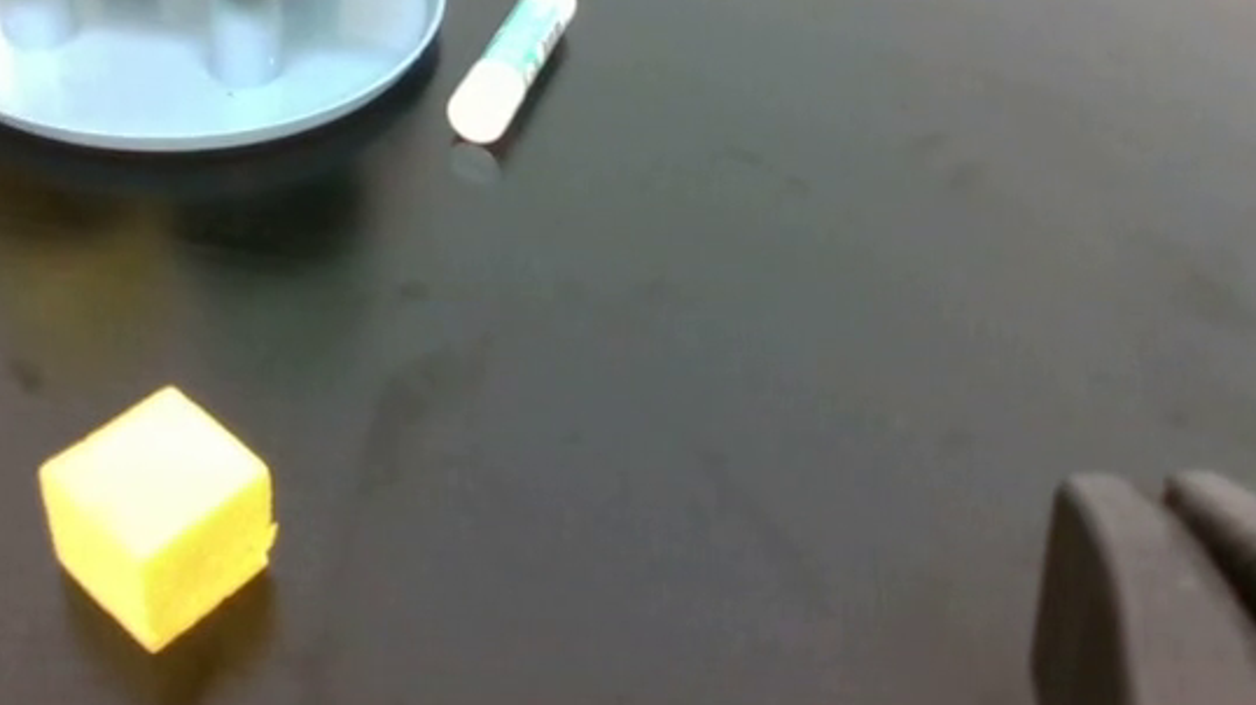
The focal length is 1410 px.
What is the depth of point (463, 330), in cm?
38.4
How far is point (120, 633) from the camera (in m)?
0.303
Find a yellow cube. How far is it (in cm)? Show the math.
Location: (159, 498)
Endpoints: (76, 579), (242, 446)
Span in the image = √((242 − 76)² + (579 − 446)²) = 213 px
True span ≈ 4.6 cm
Depth = focal length × true span / span in the image = 1410 × 4.6 / 213 = 30.5 cm
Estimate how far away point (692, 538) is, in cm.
34.1
